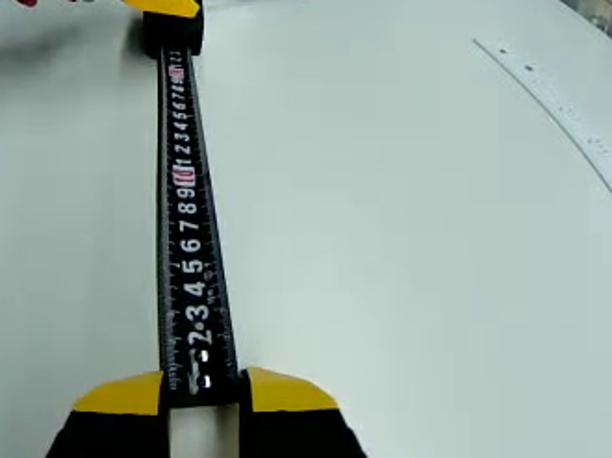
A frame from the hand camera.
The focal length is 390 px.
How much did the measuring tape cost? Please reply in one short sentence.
I can't tell the tape's price from the photo.
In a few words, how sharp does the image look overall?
Slightly soft and grainy.
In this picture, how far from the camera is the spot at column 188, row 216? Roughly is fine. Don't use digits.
one hundred fifty-nine millimetres
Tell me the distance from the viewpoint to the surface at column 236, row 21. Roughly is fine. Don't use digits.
three hundred seven millimetres
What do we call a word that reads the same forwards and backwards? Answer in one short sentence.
A word like that is called a palindrome.
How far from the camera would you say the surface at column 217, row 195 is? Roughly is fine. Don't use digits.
one hundred eighty-one millimetres
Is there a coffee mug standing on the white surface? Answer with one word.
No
